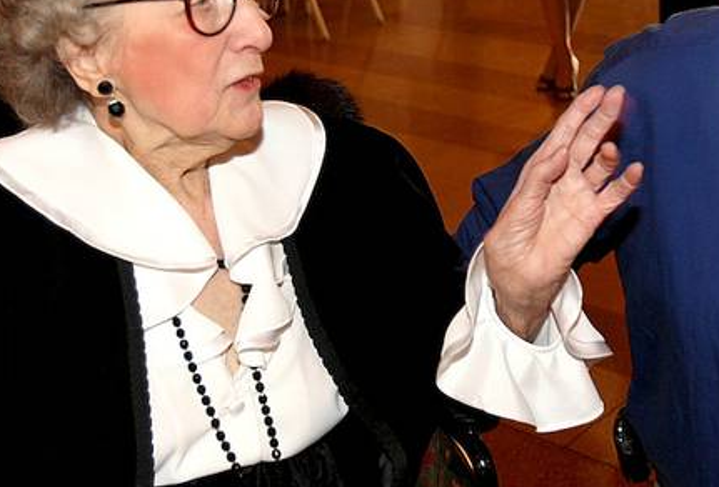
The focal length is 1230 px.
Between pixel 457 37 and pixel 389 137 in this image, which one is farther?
pixel 457 37

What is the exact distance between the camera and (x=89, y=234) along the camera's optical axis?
4.98ft

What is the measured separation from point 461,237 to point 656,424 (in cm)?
38

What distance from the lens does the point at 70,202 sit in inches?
60.3

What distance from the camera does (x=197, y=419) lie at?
1570 mm

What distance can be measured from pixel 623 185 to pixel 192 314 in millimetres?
581

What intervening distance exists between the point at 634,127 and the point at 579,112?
189 mm

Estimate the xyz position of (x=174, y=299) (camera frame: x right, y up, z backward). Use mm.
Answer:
(-231, -69, -1561)

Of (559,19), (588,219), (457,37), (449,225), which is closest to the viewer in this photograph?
(588,219)

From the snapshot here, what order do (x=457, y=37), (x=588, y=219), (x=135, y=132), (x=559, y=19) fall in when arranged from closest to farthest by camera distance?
(x=588, y=219) → (x=135, y=132) → (x=559, y=19) → (x=457, y=37)

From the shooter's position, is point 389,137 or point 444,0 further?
point 444,0

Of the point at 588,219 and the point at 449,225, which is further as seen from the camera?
the point at 449,225

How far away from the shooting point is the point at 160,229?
1.55 meters

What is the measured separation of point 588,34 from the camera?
22.0ft

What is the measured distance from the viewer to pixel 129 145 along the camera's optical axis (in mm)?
1650

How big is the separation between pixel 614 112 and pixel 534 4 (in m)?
6.40

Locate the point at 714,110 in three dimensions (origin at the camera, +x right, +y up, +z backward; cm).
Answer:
(44, 16, -149)

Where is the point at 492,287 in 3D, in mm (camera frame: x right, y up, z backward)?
(166, -55, -1519)

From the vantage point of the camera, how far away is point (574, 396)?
5.11ft

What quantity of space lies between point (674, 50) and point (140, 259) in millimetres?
723

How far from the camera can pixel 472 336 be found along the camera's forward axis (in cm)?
155

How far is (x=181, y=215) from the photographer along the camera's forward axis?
1570 mm

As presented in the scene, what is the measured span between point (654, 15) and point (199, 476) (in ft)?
20.2
